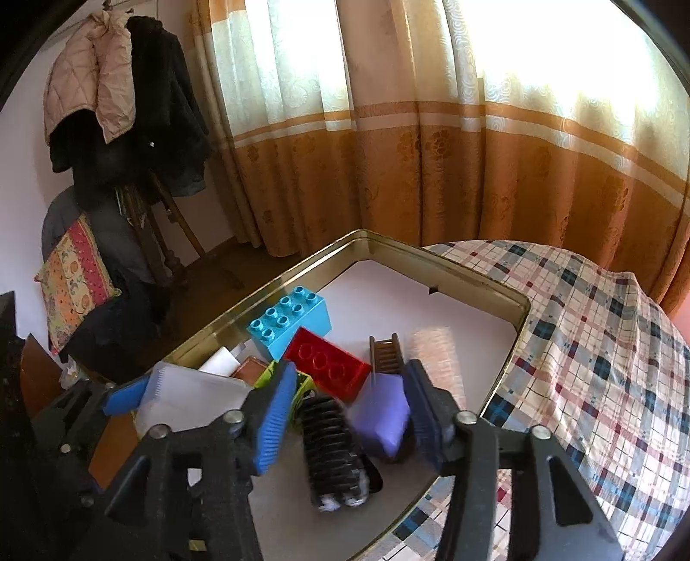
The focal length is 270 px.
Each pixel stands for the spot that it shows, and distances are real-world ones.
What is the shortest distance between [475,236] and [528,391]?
54.1 centimetres

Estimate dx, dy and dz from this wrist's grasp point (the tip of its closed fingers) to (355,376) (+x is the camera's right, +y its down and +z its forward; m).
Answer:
(0.004, 0.015, 0.039)

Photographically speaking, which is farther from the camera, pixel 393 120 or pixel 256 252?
pixel 256 252

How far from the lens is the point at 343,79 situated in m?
0.566

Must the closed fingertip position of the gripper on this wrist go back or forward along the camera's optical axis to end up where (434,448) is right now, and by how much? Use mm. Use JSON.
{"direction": "back", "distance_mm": 62}

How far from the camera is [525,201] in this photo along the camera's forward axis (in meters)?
0.489

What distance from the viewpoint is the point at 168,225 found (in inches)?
47.29

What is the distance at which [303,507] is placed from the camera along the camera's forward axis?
0.128m

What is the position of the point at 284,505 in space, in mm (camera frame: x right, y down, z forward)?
(-41, 136, 130)

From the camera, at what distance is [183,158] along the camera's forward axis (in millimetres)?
826

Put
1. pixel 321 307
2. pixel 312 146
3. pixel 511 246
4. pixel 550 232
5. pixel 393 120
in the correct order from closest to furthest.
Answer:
1. pixel 321 307
2. pixel 511 246
3. pixel 550 232
4. pixel 393 120
5. pixel 312 146

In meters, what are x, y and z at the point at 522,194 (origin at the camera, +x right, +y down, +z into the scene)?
(0.409, -0.240, 0.486)

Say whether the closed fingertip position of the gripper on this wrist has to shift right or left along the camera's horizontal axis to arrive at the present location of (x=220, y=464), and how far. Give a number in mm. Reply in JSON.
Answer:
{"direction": "left", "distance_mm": 35}

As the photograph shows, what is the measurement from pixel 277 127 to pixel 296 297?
3.122ft

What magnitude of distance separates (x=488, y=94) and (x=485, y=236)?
13.91 inches

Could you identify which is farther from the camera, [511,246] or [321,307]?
[511,246]

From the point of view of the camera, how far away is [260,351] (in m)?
0.213

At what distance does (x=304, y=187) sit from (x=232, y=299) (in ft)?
2.295

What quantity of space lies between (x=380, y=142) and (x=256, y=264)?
1121 mm

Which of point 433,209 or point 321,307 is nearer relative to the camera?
point 321,307

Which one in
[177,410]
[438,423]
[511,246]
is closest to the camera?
[438,423]

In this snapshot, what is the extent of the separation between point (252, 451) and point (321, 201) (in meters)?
1.007

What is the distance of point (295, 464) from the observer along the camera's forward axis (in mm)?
152

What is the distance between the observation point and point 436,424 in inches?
2.87

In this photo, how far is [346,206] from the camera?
854 mm

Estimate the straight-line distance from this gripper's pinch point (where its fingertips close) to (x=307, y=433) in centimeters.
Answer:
4.7

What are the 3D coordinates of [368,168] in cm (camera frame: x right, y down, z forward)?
(5.1, -32.3, 60.6)
